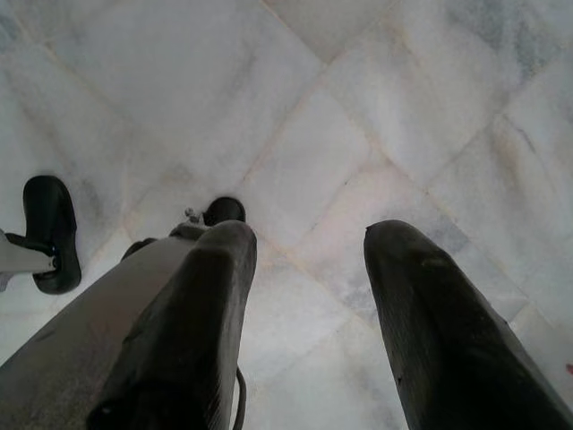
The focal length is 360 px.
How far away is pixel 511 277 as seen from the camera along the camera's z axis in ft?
2.31

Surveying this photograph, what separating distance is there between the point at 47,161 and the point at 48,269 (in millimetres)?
175

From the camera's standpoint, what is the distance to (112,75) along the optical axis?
586mm

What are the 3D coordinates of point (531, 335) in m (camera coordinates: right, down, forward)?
(0.495, 0.254, 0.724)

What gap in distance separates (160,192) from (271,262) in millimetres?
227

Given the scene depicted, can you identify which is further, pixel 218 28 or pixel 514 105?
pixel 514 105

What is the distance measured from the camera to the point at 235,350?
0.08 metres

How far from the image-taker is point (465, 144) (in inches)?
25.91

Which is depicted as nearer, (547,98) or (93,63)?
(93,63)

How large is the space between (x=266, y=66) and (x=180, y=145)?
19.5cm

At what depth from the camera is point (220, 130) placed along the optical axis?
0.61 meters

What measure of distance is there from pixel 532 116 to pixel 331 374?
611 millimetres

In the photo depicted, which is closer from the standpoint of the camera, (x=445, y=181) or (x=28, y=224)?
(x=28, y=224)

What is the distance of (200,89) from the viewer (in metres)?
0.60

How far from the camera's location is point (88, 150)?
0.60 m

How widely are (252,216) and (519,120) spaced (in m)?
0.52

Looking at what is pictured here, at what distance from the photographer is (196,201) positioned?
0.62 meters

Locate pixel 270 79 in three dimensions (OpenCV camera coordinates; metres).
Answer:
(-0.024, -0.218, 0.609)

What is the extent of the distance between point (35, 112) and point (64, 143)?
65mm

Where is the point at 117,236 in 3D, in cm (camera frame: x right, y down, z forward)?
(-28.5, 4.5, 61.7)

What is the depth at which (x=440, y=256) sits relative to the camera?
2.92 inches
